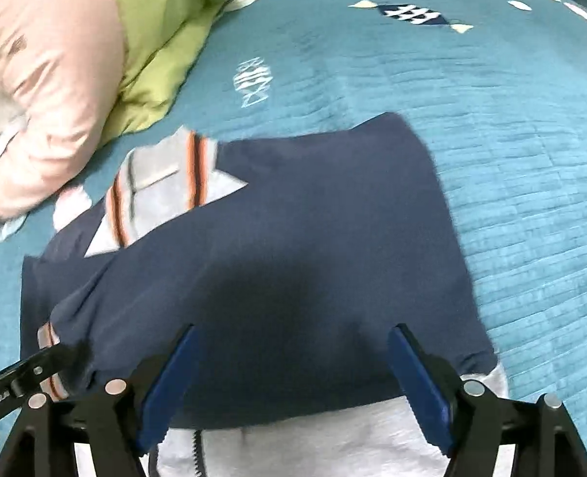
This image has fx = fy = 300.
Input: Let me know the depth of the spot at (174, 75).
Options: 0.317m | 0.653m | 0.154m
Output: 0.317m
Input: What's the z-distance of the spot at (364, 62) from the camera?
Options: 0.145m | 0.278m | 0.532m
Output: 0.278m
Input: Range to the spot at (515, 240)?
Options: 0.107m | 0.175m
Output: 0.175m
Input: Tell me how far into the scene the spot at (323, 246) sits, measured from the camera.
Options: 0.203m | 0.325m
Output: 0.203m
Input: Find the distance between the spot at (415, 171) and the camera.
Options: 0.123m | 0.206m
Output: 0.206m
